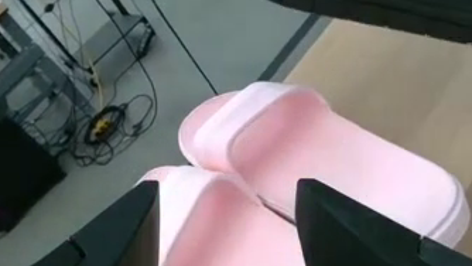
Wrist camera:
Operator: Would the gripper still be short of the pink slide at pixel x=264, y=132 after advancing 400 mm in the direction it points? Reply YES or NO.
Robot: NO
Operator: lateral delta fingertips to the pink slide at pixel x=264, y=132
Robot: 52 mm right
